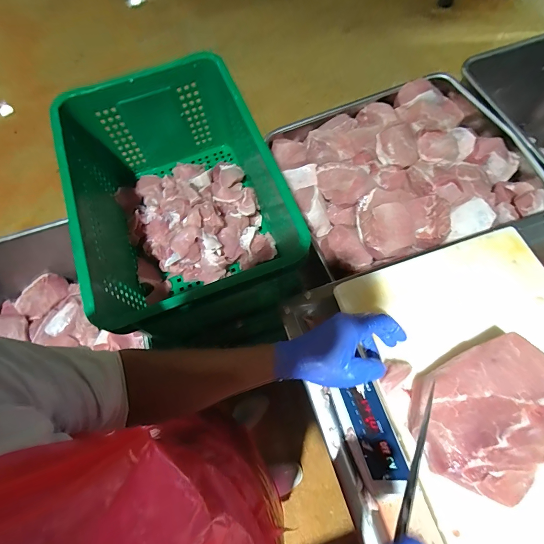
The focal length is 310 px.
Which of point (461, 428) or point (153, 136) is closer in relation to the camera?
point (461, 428)

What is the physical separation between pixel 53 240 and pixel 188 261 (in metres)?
0.531

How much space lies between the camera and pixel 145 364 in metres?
0.371

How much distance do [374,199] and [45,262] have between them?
102.5 centimetres

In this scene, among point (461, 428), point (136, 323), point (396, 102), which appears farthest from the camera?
point (396, 102)

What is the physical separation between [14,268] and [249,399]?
933mm

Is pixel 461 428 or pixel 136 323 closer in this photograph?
pixel 461 428

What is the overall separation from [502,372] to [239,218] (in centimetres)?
56.4

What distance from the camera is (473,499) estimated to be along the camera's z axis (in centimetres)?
36.7

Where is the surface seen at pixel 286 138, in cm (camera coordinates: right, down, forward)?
(4.7, -44.4, 104.2)

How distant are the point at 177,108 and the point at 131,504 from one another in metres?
0.791

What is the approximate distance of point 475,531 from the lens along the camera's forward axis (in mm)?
346

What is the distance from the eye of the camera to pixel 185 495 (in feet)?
0.634

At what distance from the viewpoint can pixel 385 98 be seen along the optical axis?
108.1cm

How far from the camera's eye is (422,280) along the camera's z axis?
0.470m

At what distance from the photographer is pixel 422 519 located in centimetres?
51.9

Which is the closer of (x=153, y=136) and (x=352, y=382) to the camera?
(x=352, y=382)

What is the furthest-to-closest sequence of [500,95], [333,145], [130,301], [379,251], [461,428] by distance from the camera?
[500,95] > [333,145] > [379,251] > [130,301] > [461,428]

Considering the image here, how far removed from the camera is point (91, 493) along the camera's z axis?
14.4 cm

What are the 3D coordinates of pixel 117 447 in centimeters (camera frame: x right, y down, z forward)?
(-8.4, 9.5, 17.0)

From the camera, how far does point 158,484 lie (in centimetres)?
17.4

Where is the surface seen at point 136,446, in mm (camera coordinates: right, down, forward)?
(-76, 98, 176)

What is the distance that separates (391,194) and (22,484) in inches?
35.21
